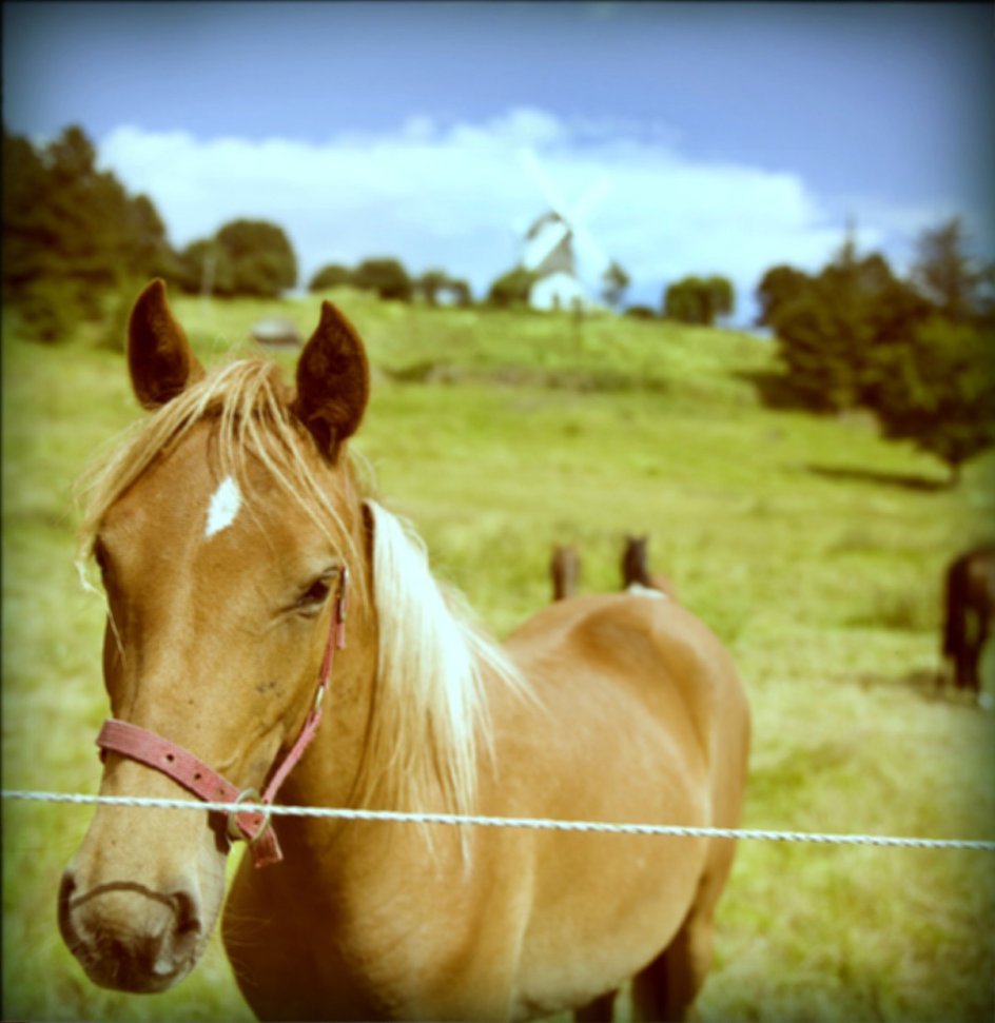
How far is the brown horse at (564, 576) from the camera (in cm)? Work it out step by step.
Edges: (561, 543), (561, 601)
Physical size ≈ 36.4 cm
Size in the image = 601 - 543 = 58 px
Focal length ≈ 930 px
Depth = focal length · physical size / size in the image = 930 · 36.4 / 58 = 583.7 cm
